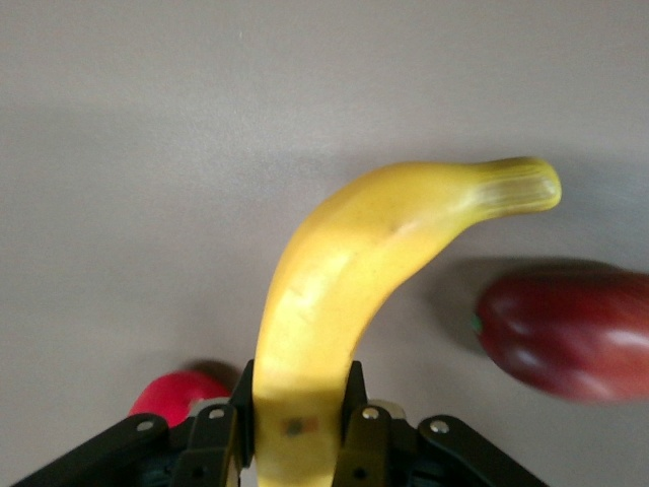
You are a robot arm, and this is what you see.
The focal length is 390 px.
1. distance camera pixel (376, 84)
(in inches)
8.7
2. Work out how far pixel (273, 157) is from pixel (471, 134). (in inches)
4.5
3. Compute the depth of pixel (411, 61) in camera coordinates. (in inches)
8.4
